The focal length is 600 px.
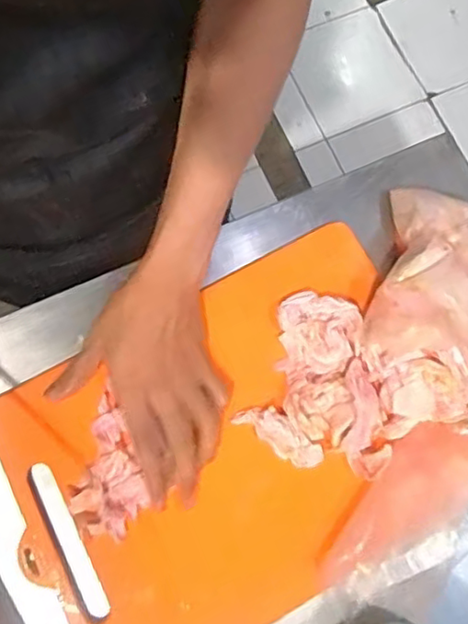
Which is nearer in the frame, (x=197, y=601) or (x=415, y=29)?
(x=197, y=601)

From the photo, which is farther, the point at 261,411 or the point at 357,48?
the point at 357,48

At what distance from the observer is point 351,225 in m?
0.554

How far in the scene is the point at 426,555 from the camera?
1.486ft

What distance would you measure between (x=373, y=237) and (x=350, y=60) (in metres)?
1.165

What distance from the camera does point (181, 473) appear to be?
1.566 feet

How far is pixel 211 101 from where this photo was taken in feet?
1.308

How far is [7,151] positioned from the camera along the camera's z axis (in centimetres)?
34.8

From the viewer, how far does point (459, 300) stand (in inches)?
19.15

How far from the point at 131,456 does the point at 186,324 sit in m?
0.113

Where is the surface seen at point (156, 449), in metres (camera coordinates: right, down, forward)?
(-0.059, 0.101, 0.468)

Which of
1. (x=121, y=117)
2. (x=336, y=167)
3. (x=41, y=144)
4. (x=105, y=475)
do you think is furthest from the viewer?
(x=336, y=167)

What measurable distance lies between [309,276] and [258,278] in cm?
4.5

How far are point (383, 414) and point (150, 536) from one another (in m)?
0.214

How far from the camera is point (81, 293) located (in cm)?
52.8

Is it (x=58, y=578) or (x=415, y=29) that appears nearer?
(x=58, y=578)

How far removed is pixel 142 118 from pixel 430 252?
0.254m

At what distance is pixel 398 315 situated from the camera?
0.492 meters

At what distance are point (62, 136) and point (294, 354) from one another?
0.265 metres

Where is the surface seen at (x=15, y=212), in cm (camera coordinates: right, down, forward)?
(-16.5, -7.5, 43.4)

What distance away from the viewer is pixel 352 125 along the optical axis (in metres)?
1.506

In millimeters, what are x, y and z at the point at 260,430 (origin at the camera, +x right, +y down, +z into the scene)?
(20, 92, 507)

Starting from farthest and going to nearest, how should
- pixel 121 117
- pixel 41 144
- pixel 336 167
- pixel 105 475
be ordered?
pixel 336 167
pixel 105 475
pixel 121 117
pixel 41 144
